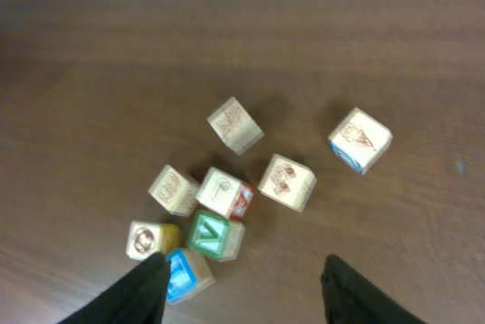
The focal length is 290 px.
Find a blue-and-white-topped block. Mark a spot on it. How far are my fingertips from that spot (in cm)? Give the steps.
Where the fingertips would meet: at (242, 268), depth ≈ 9.5 cm
Blue-and-white-topped block: at (360, 138), depth ≈ 20.5 cm
Ahead = object depth − fingertip depth = 20.5 − 9.5 = 11.0 cm
Right of the fingertips ≈ 8.3 cm
Down from the fingertips ≈ -5.1 cm
Distance = √(ahead² + right² + down²) = √(11.0² + 8.3² + (-5.1)²) = 14.7 cm
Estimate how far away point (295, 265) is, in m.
0.229
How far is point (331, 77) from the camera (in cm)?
25.8
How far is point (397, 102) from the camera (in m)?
0.234
